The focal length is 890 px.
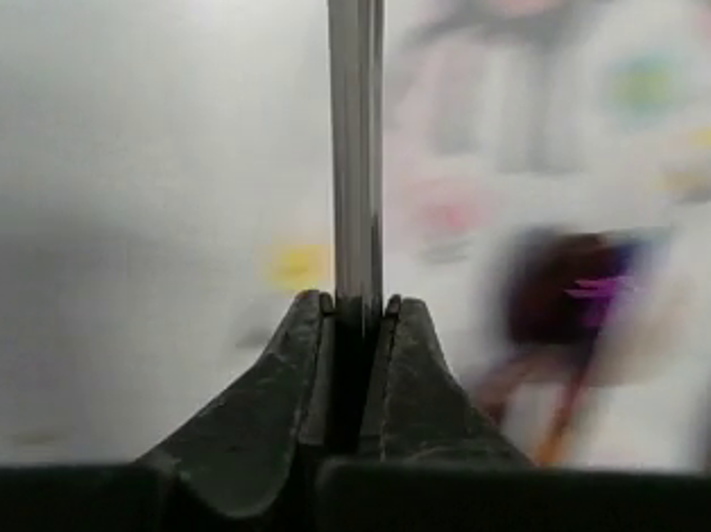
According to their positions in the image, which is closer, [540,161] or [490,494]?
[490,494]

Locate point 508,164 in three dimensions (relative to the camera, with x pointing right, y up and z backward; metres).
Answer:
(0.048, 0.032, -0.274)

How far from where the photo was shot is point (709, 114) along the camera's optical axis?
306 millimetres

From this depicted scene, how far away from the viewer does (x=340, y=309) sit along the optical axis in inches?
5.44

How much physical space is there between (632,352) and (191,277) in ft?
0.556

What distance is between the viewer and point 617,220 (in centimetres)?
30.1

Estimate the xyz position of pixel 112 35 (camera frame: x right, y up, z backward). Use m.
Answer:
(-0.058, 0.055, -0.213)

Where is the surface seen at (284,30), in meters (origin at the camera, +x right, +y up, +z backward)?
(-0.018, 0.061, -0.230)

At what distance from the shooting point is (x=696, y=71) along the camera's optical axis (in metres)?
0.297

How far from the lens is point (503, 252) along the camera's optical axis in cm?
28.3

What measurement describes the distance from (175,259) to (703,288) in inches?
7.93

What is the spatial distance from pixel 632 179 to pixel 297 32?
13.3 centimetres

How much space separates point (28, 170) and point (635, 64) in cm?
18.9

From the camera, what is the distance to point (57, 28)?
0.207 metres

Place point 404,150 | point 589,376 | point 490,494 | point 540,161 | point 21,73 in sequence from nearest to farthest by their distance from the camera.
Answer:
point 490,494 → point 21,73 → point 404,150 → point 540,161 → point 589,376

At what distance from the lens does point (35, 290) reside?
223mm

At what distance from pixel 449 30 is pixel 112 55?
95mm

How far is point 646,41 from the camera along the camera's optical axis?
284 mm

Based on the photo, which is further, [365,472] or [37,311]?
[37,311]

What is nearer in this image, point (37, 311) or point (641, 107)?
point (37, 311)

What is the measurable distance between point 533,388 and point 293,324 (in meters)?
0.191

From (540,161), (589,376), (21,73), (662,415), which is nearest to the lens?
(21,73)

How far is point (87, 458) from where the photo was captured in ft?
0.794
